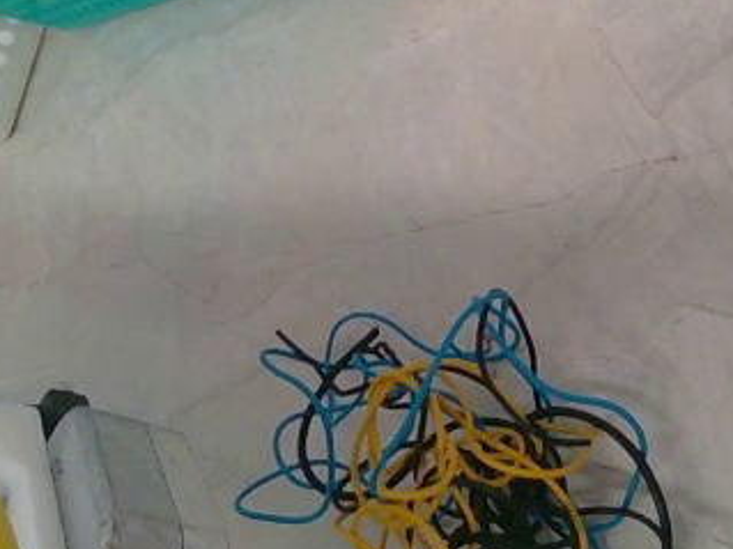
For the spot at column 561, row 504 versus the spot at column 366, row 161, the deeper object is the spot at column 366, row 161.
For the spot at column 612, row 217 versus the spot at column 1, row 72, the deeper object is the spot at column 1, row 72.
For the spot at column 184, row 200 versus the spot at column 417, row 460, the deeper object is the spot at column 184, row 200.
